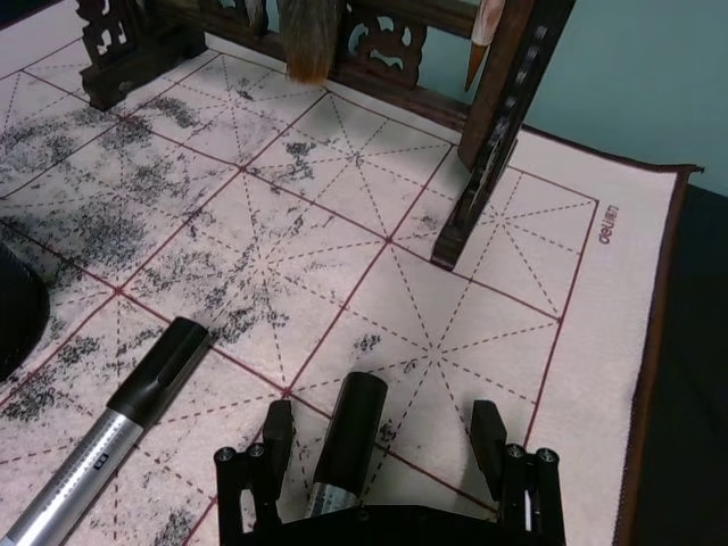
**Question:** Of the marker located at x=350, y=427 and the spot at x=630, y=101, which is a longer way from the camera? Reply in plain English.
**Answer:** Comparing how far the marker located at x=350, y=427 and the spot at x=630, y=101 are from the camera, the farther is the spot at x=630, y=101.

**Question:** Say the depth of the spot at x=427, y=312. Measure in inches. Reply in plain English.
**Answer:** The camera is separated from the spot at x=427, y=312 by 8.8 in.

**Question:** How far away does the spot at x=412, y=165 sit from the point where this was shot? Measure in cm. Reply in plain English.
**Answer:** The camera is separated from the spot at x=412, y=165 by 28.6 cm.

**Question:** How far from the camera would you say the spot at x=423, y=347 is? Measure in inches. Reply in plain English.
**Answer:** The spot at x=423, y=347 sits 8.4 in from the camera.

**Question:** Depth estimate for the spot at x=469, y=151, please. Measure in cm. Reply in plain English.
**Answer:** The distance between the lens and the spot at x=469, y=151 is 23.4 cm.

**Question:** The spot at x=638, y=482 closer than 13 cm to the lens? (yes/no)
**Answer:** No

